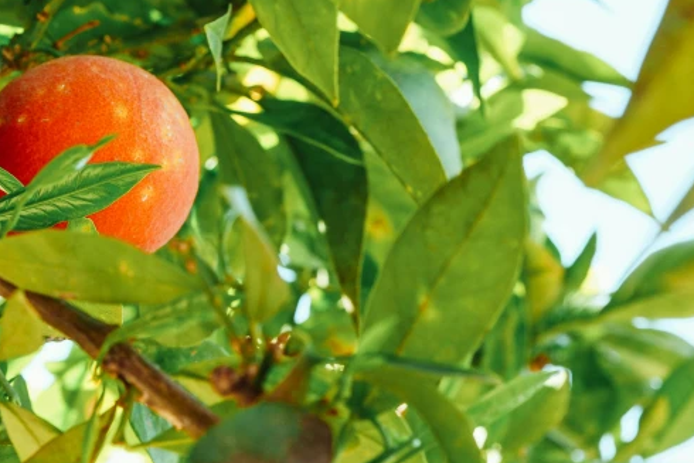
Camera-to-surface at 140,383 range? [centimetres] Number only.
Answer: 43.0
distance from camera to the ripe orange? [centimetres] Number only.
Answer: 63.8
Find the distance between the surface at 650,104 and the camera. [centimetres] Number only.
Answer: 32.0
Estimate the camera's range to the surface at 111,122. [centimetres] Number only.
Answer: 63.8
